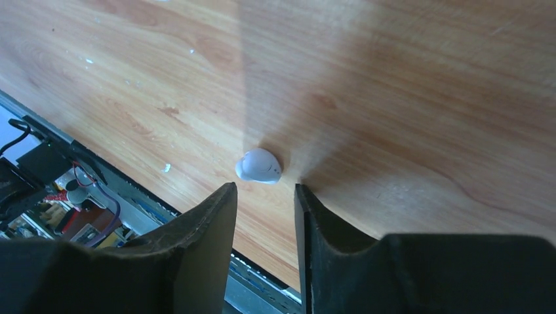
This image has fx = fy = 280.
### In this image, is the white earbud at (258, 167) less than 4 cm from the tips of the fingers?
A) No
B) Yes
B

